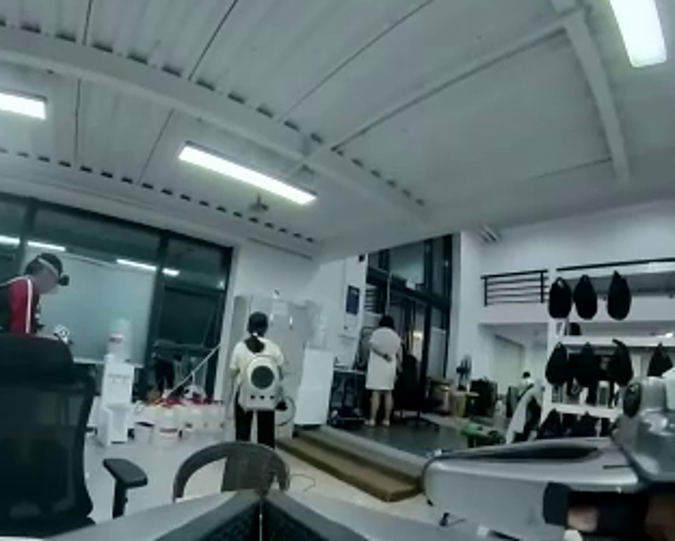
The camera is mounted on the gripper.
Report the depth value at pixel (x=215, y=299). Roughly is fine.

About 4.0 m

Where along the depth axis is pixel (x=61, y=159), counting from the camera? Roughly is fine.

About 2.7 m

What's the additional depth of pixel (x=470, y=273) compared with pixel (x=35, y=492)? Roughly is fine.

About 4.7 m

Please tell me the depth of pixel (x=552, y=245) as seen from the camera. Roughly is fine.

About 4.6 m

Which of the two, pixel (x=520, y=295) or pixel (x=329, y=221), is further from the camera?

Pixel (x=520, y=295)

In three-dimensional space, how far apart are pixel (x=215, y=299) and pixel (x=61, y=159)? Roughly is fine.

About 2.5 m

